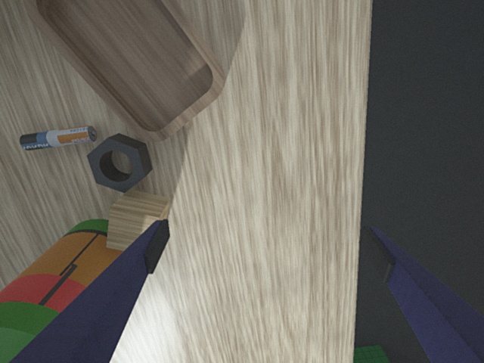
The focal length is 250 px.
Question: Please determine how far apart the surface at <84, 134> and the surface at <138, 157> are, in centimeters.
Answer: 3.7 centimeters.

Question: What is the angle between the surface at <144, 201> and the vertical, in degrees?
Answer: 0 deg.

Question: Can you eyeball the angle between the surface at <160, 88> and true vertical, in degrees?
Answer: 90 deg.

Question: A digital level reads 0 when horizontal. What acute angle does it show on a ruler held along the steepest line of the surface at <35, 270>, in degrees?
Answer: 90 deg.

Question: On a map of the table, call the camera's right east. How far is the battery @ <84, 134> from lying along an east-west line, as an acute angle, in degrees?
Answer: 8 deg.

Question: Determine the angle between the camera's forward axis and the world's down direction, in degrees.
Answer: 21 deg.

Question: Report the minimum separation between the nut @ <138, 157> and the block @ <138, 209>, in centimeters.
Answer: 0.5 centimeters.

